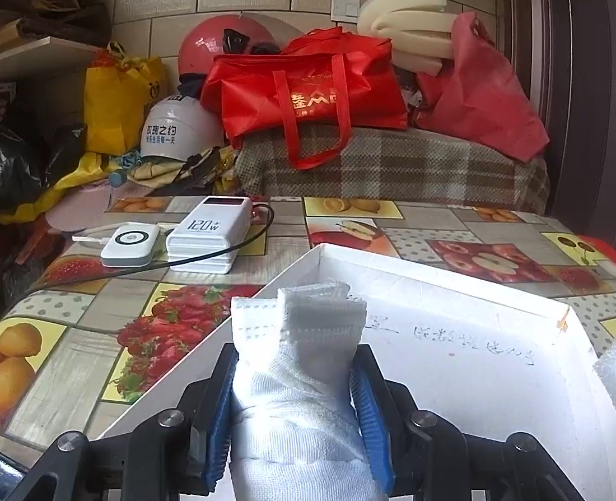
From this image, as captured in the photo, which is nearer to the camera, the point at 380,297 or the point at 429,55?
the point at 380,297

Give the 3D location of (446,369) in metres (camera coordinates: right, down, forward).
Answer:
(0.102, 0.085, 0.227)

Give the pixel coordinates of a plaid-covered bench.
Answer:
[389,170]

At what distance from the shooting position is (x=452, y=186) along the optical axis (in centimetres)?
70.0

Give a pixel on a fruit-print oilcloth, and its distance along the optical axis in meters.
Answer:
[36,355], 0.194 meters

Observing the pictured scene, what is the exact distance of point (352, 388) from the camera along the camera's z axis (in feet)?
0.322

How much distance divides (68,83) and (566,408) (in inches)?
50.41

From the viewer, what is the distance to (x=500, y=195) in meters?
0.686

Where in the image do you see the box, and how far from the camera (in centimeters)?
(574, 332), 22.2 centimeters

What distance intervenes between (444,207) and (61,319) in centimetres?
60.4

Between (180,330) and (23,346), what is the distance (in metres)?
0.138

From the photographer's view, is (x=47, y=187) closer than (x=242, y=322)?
No

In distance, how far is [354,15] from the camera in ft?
2.770

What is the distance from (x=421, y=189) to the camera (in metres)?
0.709

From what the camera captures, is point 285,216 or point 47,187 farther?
point 47,187

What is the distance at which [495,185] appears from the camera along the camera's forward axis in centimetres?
67.9

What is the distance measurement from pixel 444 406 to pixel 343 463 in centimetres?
14.8

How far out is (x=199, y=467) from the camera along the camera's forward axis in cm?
6.3

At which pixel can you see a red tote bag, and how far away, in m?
(311, 97), 0.615 m

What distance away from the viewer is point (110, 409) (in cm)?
17.1

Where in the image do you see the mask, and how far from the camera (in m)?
[299, 411], 0.084 m

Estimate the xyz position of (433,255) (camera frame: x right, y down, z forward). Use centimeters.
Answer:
(15.8, 0.5, 41.3)
